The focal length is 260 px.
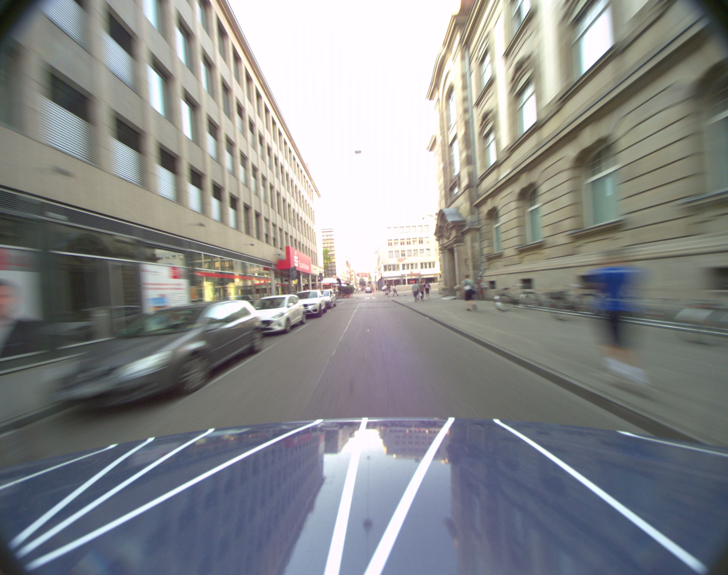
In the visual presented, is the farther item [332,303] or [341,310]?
[332,303]

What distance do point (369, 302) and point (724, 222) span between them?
76.1 feet

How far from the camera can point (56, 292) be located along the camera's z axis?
20.9 feet

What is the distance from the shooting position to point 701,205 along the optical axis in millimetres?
5616

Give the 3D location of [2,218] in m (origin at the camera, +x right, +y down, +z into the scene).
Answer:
(-7.68, -1.51, 5.41)

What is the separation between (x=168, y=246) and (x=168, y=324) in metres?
6.22

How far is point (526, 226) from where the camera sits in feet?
41.0

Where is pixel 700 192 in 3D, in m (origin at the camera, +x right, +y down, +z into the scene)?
(7.74, -2.26, 5.90)

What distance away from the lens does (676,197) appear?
6.18 meters

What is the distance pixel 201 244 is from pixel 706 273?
16580 millimetres

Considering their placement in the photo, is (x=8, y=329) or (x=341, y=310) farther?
(x=341, y=310)

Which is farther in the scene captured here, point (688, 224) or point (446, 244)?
point (446, 244)

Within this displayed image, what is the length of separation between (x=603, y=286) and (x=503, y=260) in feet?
39.9

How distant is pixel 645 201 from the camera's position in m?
6.84

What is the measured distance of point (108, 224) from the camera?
25.6 ft

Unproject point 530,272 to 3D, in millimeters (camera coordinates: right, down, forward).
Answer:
(7429, -811, 11539)

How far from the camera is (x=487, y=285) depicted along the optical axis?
51.4ft

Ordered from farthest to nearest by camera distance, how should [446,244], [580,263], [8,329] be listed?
1. [446,244]
2. [580,263]
3. [8,329]

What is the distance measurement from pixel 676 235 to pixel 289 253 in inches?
851

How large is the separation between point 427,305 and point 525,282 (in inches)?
272

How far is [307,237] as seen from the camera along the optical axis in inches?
1373

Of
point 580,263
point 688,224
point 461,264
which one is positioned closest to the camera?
point 688,224

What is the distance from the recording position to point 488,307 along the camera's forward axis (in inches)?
527
